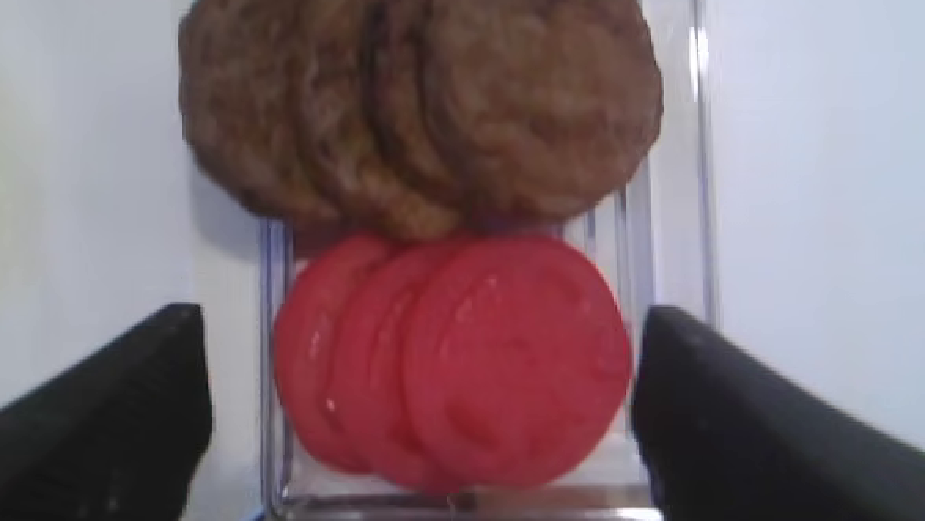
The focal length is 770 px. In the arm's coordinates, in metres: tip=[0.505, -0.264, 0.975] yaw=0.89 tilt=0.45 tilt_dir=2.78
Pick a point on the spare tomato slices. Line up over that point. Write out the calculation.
Spare tomato slices: pixel (461, 354)
Where the gripper would land: (475, 304)
Offset right in the image ≈ -0.004 m
Offset up in the image ≈ -0.015 m
Image right, in the arm's axes = (cos(yaw), sin(yaw)) = (cos(0.89), sin(0.89)) = (0.629, 0.777)
Image up, in the arm's axes = (-sin(yaw), cos(yaw)) = (-0.777, 0.629)
Move = offset right · image right + offset up · image up = -0.004 · (0.629, 0.777) + (-0.015) · (-0.777, 0.629) = (0.009, -0.013) m
Target = tip + move = (0.505, -0.264) + (0.009, -0.013) = (0.514, -0.277) m
Length of the move = √(0.009² + (-0.013)²) = 0.016 m
Lined up before moving (within 0.02 m)? 0.016 < 0.02, so yes
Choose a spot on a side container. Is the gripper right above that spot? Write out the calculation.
Side container: pixel (674, 88)
Where the gripper would land: (475, 304)
Offset right in the image ≈ 0.066 m
Offset up in the image ≈ 0.073 m
Image right, in the arm's axes = (cos(yaw), sin(yaw)) = (cos(0.89), sin(0.89)) = (0.629, 0.777)
Image up, in the arm's axes = (-sin(yaw), cos(yaw)) = (-0.777, 0.629)
Move = offset right · image right + offset up · image up = 0.066 · (0.629, 0.777) + 0.073 · (-0.777, 0.629) = (-0.015, 0.097) m
Target = tip + move = (0.505, -0.264) + (-0.015, 0.097) = (0.490, -0.167) m
Length of the move = √((-0.015)² + 0.097²) = 0.098 m
Lined up (within 0.02 m)? 0.098 ≥ 0.02, so no
